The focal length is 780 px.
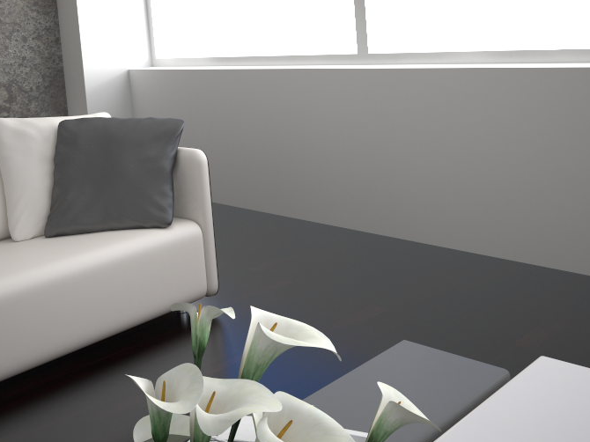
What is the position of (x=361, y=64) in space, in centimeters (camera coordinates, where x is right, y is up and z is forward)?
(37, 85, 418)

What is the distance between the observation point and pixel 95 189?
3.10 m

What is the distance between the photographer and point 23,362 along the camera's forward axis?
8.71 feet

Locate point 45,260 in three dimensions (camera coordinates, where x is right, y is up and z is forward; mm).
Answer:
(-870, -132, 2761)

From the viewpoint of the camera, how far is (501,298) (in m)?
3.16

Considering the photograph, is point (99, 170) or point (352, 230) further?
point (352, 230)

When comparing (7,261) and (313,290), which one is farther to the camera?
(313,290)

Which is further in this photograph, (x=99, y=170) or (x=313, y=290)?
(x=313, y=290)

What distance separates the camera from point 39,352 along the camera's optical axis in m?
2.69

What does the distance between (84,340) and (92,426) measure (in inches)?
17.6

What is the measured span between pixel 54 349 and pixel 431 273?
1.61 m

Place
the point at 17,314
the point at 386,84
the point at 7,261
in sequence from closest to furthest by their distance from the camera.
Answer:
the point at 17,314 < the point at 7,261 < the point at 386,84

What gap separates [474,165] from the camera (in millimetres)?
3581

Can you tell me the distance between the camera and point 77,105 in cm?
539

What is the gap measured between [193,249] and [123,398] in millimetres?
703

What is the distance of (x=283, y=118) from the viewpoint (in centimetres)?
443

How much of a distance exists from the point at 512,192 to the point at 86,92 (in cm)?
310

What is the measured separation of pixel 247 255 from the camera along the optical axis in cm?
393

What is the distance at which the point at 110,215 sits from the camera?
3076 mm

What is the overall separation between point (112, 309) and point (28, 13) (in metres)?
3.11

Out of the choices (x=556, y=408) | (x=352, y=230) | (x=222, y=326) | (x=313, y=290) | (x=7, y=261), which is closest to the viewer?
(x=556, y=408)

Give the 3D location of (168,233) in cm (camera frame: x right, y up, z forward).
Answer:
(-49, -5, 304)

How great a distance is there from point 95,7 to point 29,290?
314 centimetres
